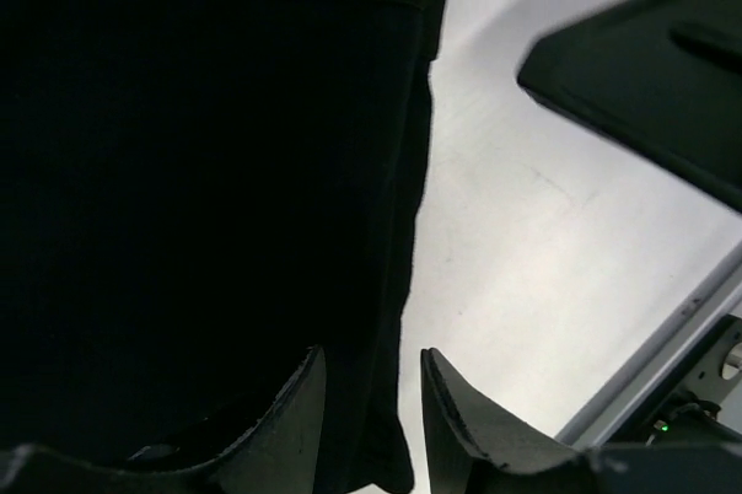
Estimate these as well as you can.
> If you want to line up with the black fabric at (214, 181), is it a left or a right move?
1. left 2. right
1.
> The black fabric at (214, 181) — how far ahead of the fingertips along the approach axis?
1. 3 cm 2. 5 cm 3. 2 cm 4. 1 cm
1.
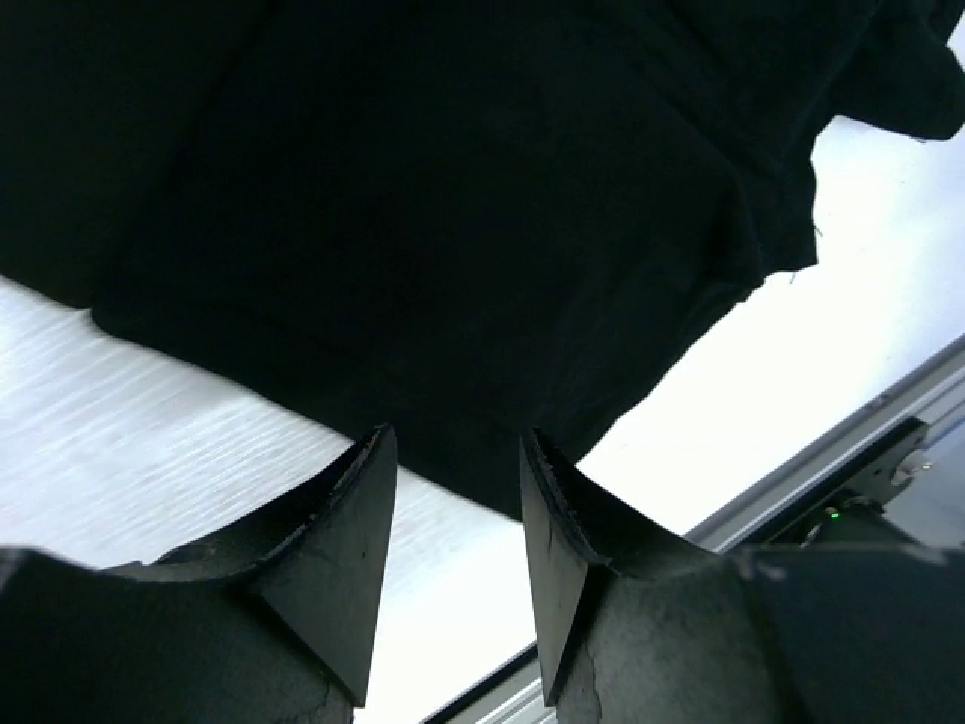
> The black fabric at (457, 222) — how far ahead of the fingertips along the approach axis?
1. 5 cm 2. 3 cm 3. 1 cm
1.
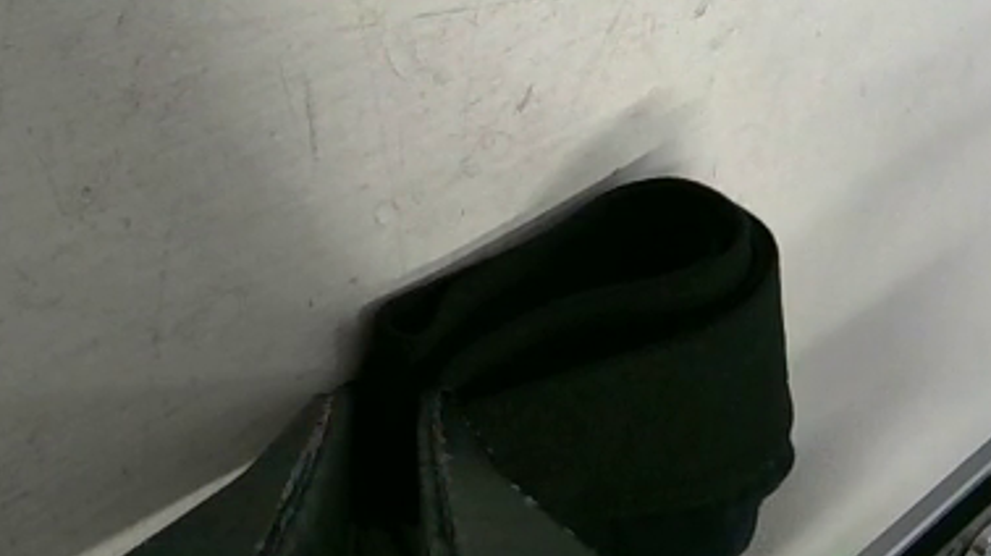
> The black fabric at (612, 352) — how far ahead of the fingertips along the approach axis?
1 cm
